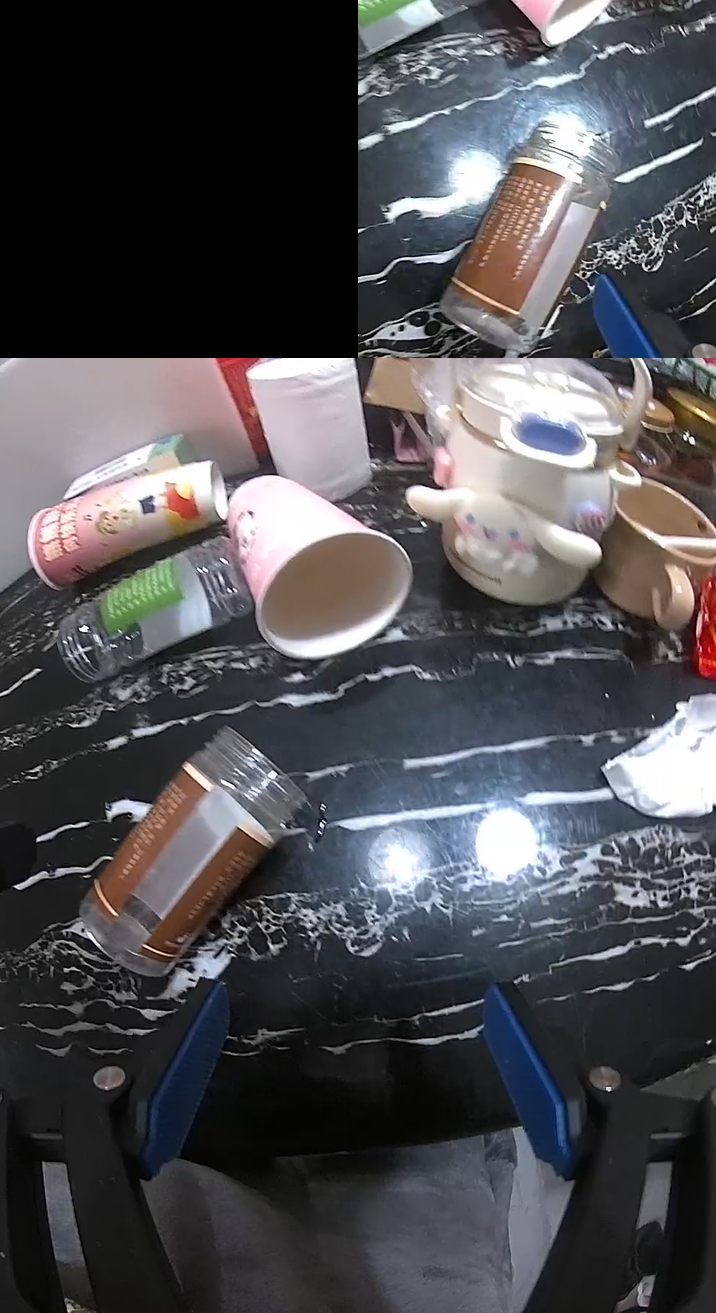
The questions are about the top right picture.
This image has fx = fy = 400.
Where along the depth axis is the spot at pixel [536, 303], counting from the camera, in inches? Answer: 7.7 in.
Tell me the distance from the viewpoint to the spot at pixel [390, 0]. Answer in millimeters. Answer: 203 mm.
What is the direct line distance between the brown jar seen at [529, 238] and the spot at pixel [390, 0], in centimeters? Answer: 15.6 cm.
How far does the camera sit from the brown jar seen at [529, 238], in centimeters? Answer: 19.7 cm.
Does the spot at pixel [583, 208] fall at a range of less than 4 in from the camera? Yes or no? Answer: No.
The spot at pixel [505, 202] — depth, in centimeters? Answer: 20.9 cm.
